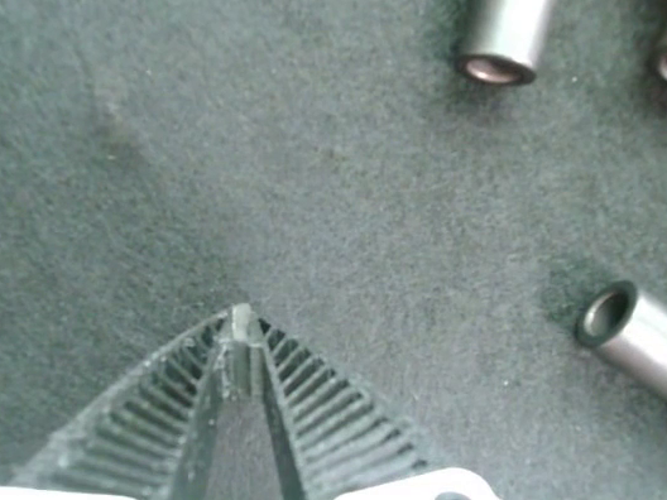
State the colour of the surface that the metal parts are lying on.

dark grey

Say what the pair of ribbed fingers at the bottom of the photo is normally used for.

gripping objects

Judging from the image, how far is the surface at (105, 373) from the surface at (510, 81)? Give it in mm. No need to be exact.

I get 108 millimetres.

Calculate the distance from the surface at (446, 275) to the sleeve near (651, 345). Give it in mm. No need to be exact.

Roughly 43 millimetres.

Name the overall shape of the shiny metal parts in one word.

cylindrical

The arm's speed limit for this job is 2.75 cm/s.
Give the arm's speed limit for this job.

2.75 cm/s

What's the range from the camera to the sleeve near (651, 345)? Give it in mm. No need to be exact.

It's 123 millimetres away.

